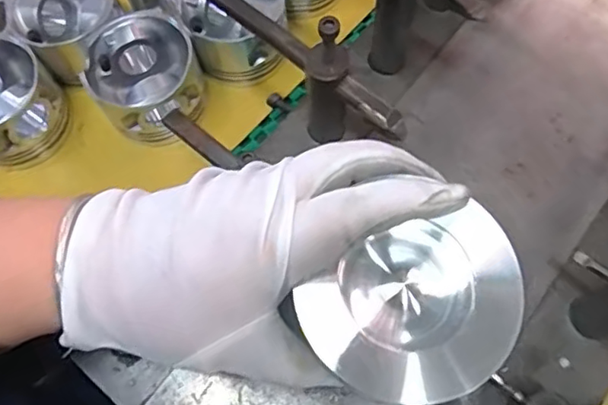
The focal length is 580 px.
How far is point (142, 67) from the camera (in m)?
0.446
